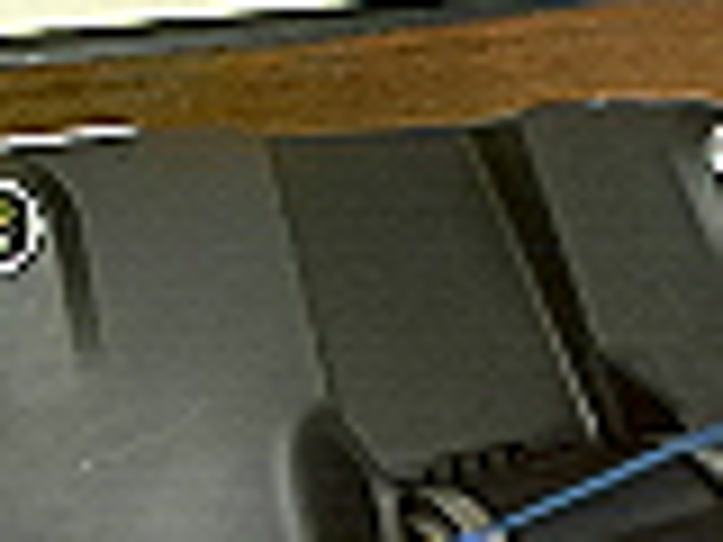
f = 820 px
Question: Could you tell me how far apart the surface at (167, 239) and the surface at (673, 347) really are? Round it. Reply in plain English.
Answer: Roughly 34 cm in a straight line.

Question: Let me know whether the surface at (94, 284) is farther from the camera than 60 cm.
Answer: no

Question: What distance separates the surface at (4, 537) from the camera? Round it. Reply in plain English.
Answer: I'd say 39 cm.

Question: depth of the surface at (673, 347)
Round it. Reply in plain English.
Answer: 58 cm, roughly.

